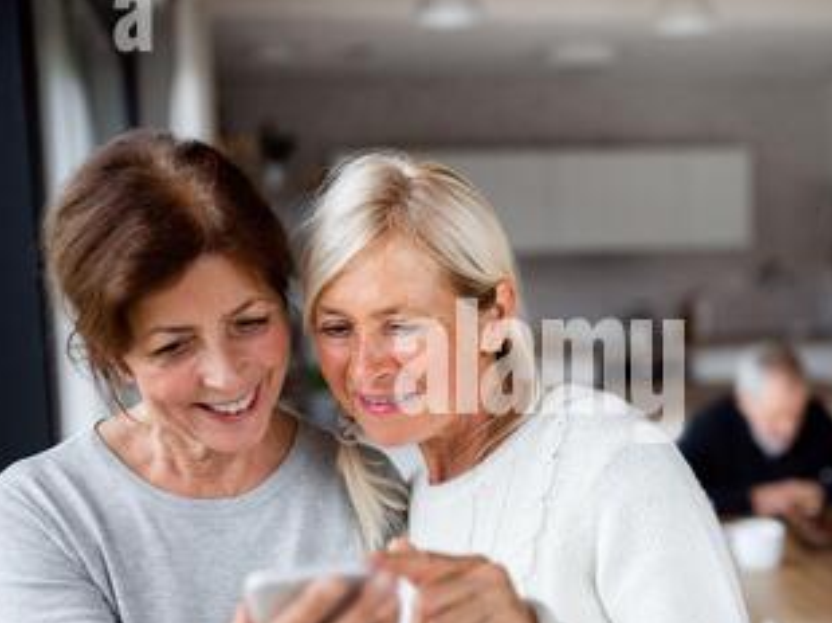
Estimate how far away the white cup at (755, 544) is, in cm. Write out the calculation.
Edges: (726, 538), (787, 538)
Actual span: about 8.5 cm
Apparent span = 787 - 726 = 61 px
Focal length: about 1120 px
Depth = focal length * actual span / apparent span = 1120 * 8.5 / 61 = 156.1 cm
